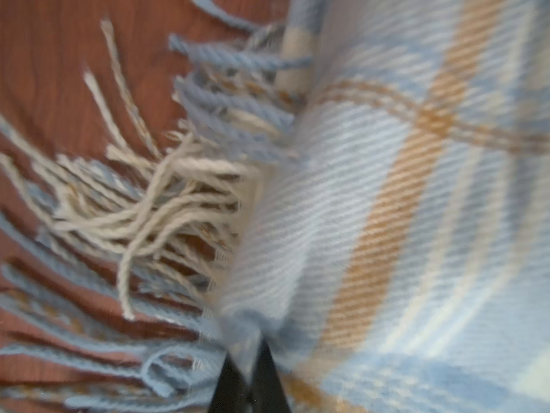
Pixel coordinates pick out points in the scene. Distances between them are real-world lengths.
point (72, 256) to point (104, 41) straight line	8.7 centimetres
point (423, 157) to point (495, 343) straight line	5.9 centimetres
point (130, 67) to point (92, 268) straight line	8.5 centimetres
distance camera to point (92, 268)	9.8 centimetres
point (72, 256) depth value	9.4 centimetres
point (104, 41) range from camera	8.8 centimetres
